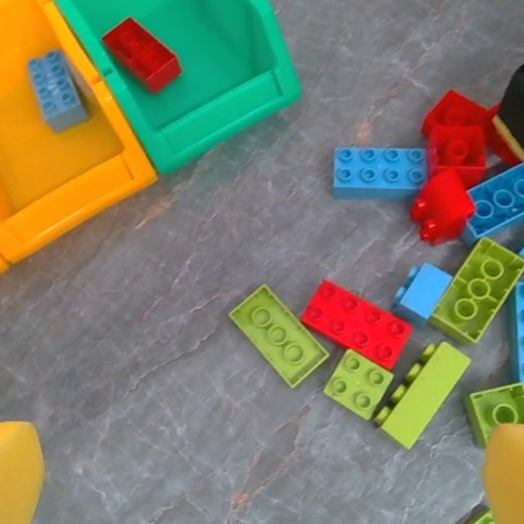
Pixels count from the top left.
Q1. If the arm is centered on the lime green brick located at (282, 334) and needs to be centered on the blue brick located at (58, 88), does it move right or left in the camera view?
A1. left

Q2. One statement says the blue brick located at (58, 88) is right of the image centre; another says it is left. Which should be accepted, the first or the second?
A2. the second

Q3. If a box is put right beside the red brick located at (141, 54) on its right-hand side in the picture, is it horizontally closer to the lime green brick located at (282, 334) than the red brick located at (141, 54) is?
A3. yes

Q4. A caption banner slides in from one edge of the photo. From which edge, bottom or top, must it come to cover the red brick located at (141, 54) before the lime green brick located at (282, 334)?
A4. top

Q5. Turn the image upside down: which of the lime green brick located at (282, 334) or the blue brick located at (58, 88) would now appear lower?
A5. the blue brick

